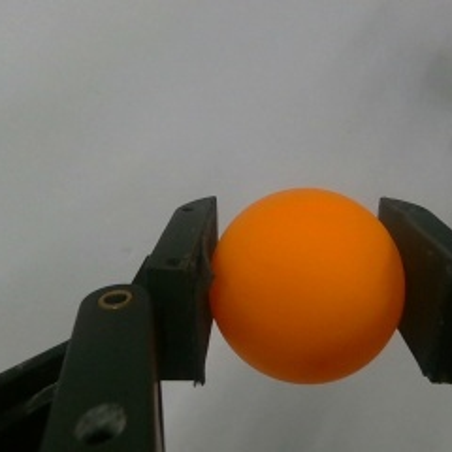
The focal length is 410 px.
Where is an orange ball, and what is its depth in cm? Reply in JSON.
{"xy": [307, 296], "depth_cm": 8.0}
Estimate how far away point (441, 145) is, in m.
0.243
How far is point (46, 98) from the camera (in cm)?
21.0
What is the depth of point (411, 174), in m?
0.231
